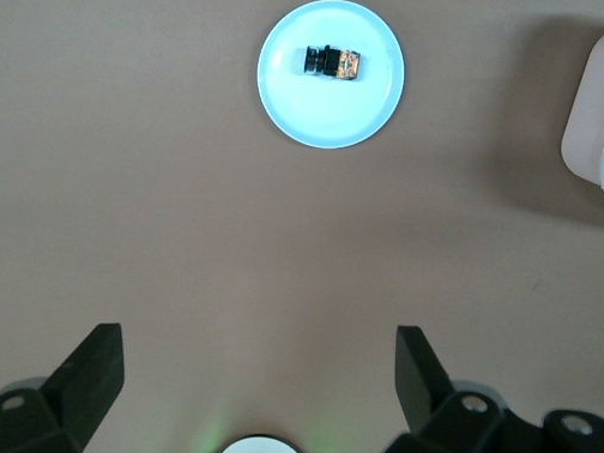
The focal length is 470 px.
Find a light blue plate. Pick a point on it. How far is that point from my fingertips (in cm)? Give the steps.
Where the fingertips would meet: pixel (259, 351), depth ≈ 16.4 cm
Light blue plate: pixel (324, 110), depth ≈ 61.1 cm
Forward = object depth − fingertip depth = 61.1 − 16.4 = 44.7 cm
Right of the fingertips ≈ 5.6 cm
Down from the fingertips ≈ -14.7 cm
Straight-line distance = √(forward² + right² + down²) = √(44.7² + 5.6² + (-14.7)²) = 47.4 cm
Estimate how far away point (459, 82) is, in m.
0.603
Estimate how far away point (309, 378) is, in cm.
69.3
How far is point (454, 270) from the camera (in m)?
0.651
